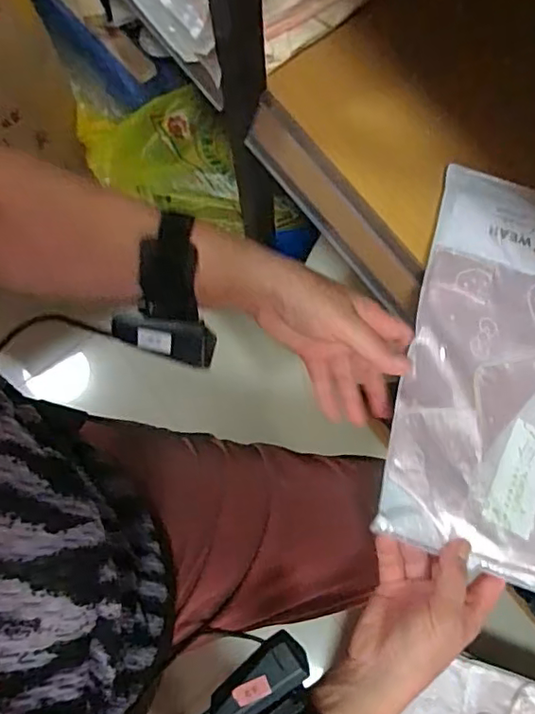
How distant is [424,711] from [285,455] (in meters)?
0.447

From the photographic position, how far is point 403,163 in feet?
1.854

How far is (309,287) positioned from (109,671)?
275 millimetres

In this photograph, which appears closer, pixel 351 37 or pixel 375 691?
pixel 375 691

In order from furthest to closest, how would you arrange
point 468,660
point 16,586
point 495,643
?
point 495,643 > point 468,660 > point 16,586

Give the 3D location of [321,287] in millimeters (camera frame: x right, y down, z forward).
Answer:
(40, -45, 404)

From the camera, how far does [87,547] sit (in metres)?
0.264

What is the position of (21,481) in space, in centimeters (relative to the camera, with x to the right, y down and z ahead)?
(-10.3, 5.5, 24.2)

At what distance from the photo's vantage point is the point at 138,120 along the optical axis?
963 mm

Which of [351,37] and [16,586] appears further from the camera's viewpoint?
[351,37]

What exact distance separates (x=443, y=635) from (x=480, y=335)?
0.806 ft

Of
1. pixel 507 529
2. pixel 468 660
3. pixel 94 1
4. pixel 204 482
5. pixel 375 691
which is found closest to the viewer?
pixel 375 691

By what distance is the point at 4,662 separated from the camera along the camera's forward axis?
228 millimetres

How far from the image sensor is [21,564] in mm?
233

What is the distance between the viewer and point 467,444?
0.408m

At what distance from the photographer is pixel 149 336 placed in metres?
0.420

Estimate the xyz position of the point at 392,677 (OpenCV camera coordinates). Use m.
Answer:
(0.077, 0.199, 0.310)

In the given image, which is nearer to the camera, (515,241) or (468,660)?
(515,241)

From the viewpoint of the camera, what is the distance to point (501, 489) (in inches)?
15.35

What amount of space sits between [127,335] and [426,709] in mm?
620

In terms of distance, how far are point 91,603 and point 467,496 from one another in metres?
0.260

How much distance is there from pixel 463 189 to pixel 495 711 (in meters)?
0.662

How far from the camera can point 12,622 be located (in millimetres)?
229
